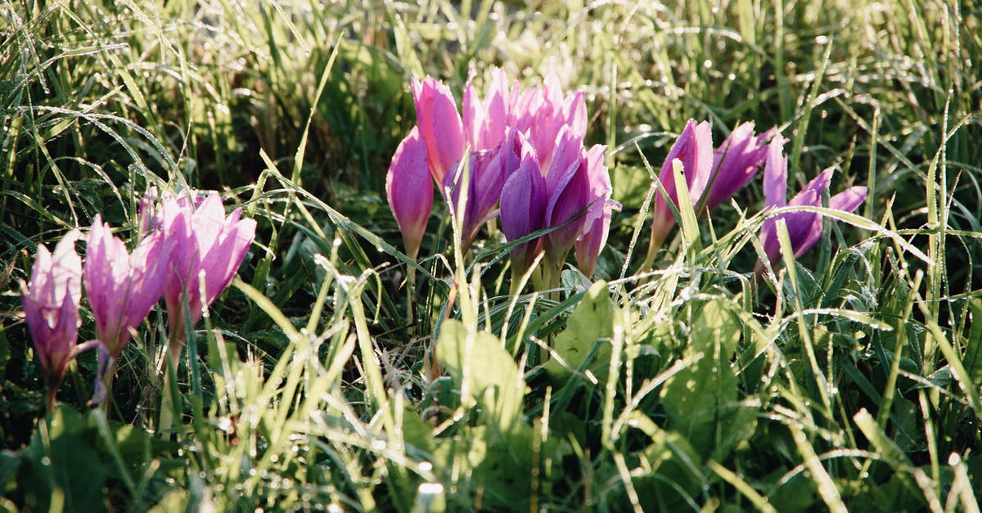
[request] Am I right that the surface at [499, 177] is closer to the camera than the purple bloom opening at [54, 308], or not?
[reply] no
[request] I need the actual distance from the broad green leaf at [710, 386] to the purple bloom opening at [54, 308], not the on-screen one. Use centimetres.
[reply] 24.1 cm
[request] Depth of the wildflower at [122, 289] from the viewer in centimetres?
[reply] 49.1 cm
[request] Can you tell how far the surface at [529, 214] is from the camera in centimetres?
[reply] 55.8 cm
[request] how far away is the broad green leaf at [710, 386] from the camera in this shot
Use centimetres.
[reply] 49.8 cm
